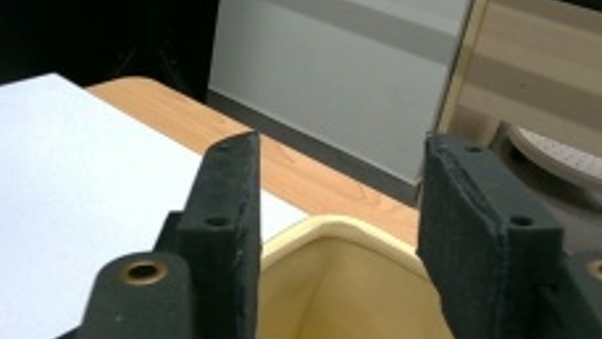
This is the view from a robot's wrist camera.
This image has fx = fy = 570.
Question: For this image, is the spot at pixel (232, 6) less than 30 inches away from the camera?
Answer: no

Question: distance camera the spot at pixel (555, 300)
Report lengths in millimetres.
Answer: approximately 71 millimetres

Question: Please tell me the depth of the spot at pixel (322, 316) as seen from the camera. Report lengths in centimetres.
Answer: approximately 21.1 centimetres

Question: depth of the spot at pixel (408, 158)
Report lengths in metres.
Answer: approximately 1.518 metres

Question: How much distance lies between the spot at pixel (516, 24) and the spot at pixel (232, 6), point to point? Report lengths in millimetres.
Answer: approximately 814 millimetres

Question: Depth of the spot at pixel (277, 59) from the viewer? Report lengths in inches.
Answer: approximately 64.8 inches

